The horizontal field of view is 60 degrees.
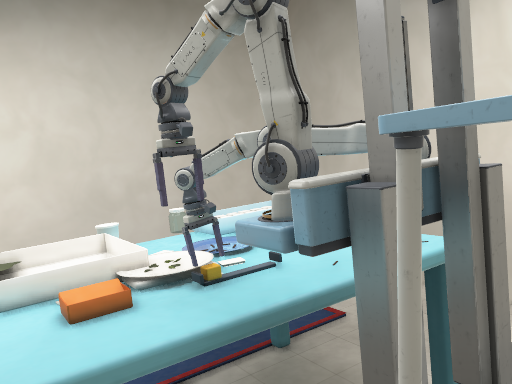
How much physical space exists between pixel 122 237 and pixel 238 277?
240.1 cm

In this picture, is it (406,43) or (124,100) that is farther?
(124,100)

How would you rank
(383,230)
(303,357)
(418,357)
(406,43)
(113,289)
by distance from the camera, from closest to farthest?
(418,357) → (383,230) → (406,43) → (113,289) → (303,357)

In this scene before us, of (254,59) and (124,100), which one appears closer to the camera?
(254,59)

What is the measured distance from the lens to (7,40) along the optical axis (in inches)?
120.83

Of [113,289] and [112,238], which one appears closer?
[113,289]

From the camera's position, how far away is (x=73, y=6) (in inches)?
129.81

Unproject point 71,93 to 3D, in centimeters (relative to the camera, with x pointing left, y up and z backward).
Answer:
(136.4, 72.8, -330.2)

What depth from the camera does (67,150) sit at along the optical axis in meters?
3.295

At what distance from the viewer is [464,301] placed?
0.891 metres

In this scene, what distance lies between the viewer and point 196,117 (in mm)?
3861

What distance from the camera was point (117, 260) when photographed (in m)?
1.420

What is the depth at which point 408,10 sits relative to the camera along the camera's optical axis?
3.086 m

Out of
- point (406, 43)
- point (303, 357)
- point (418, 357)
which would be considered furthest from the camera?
point (303, 357)

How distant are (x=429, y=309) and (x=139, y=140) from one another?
265.9 cm

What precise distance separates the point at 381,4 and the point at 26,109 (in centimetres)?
304.2

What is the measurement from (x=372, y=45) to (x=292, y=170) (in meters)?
0.252

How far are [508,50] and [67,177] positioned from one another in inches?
119.05

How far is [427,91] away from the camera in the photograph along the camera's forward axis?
120.13 inches

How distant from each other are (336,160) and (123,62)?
1.929 m

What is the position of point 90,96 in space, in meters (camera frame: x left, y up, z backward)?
(1.251, 0.722, -3.376)

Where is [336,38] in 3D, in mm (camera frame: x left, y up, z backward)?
(-664, 1265, -3682)

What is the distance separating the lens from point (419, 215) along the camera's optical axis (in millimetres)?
595
